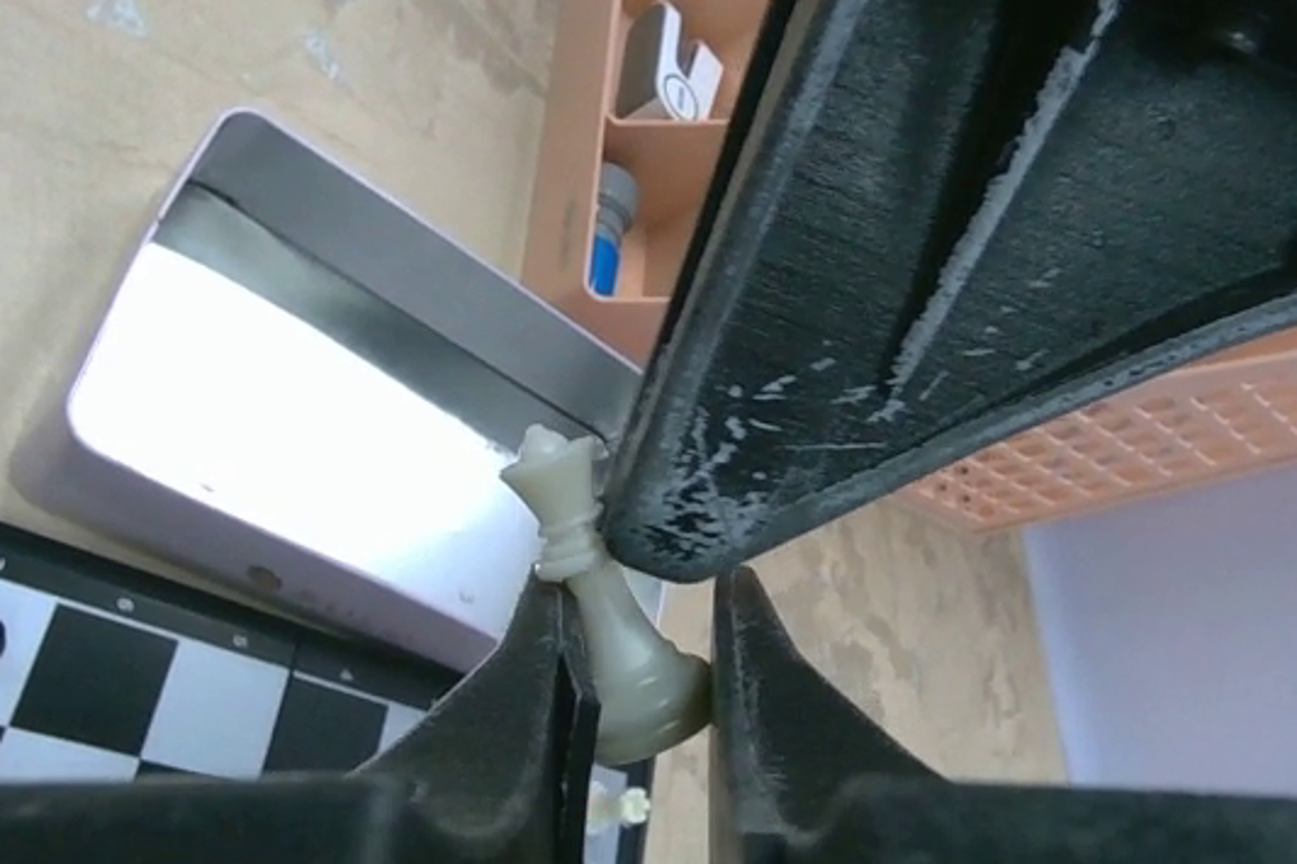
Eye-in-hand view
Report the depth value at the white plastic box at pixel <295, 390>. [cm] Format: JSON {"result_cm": 33.7}
